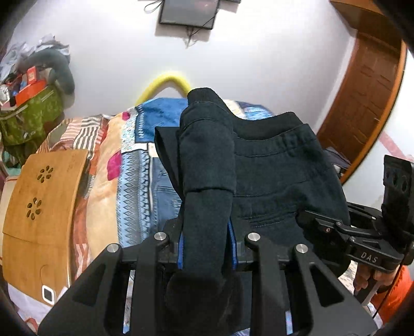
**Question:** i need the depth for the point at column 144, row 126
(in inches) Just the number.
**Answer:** 19.4

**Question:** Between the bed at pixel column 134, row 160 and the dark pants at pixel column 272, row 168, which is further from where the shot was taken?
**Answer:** bed

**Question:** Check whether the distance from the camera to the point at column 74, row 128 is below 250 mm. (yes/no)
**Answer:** no

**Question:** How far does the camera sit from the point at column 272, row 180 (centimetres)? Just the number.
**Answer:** 16.6

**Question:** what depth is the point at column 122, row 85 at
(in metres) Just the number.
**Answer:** 1.025

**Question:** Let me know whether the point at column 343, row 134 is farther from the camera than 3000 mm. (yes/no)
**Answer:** no

